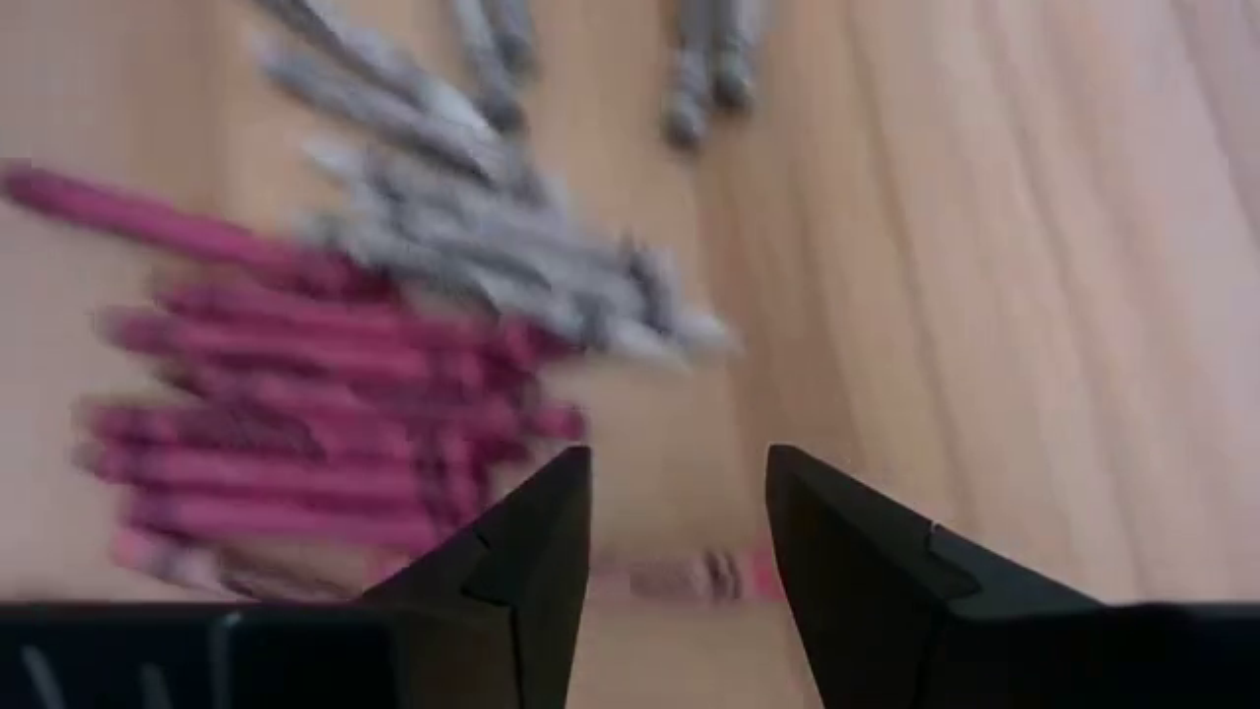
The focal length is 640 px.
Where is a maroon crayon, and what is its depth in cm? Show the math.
Position in the image: (501, 414)
Endpoints: (173, 384), (584, 425)
Size in pixels = √((584 − 173)² + (425 − 384)²) = 413 px
Physical size ≈ 8.8 cm
Distance = focal length × physical size / size in pixels = 640 × 8.8 / 413 = 13.6 cm
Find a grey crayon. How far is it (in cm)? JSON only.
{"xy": [497, 87], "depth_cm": 15.2}
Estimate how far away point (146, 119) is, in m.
0.15
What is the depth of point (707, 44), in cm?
16.2
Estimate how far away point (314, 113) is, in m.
0.15
